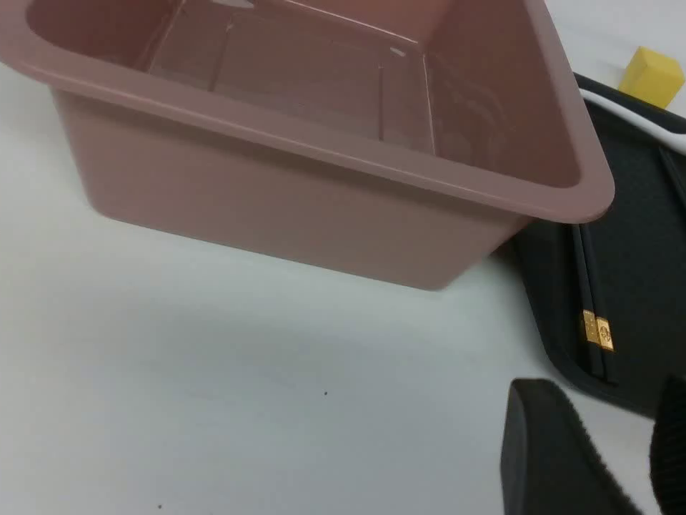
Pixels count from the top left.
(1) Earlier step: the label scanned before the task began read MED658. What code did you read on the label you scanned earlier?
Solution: The label read MED658.
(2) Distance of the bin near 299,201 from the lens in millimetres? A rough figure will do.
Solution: 252 millimetres.
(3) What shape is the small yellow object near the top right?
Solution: It is shaped like a small block, with flat faces and straight edges.
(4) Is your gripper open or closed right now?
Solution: It looks open.
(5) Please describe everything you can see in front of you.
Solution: An empty-looking brownish-pink plastic bin sits on a white surface. To its right is a black tray holding a pair of dark sticks with gold bands and a white, thin-handled item, with a yellow block near the top right. Two dark gripper fingers show at the lower right.
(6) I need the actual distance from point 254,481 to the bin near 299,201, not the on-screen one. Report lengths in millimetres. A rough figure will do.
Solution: 104 millimetres.
